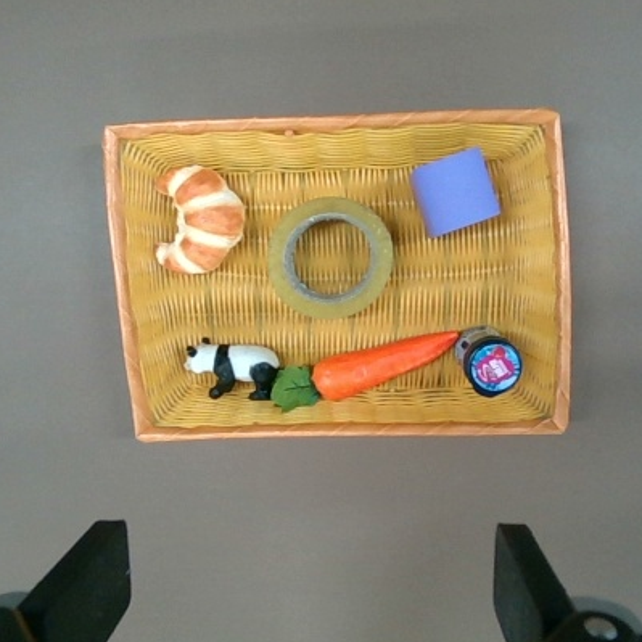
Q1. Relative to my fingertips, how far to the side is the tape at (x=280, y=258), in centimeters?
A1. I'd say 5.3 cm left.

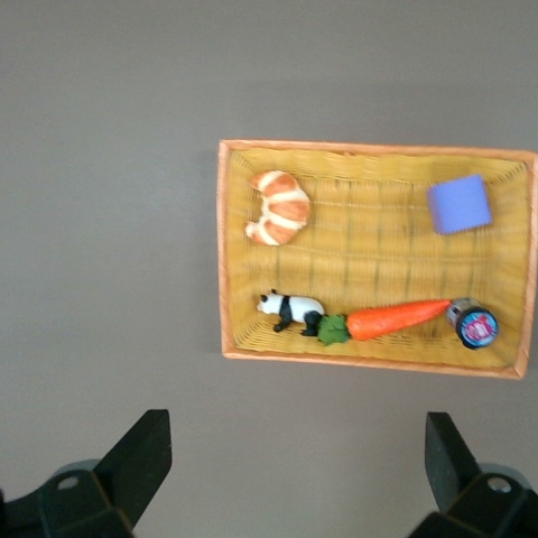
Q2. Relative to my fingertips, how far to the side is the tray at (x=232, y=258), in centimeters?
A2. I'd say 11.4 cm left.

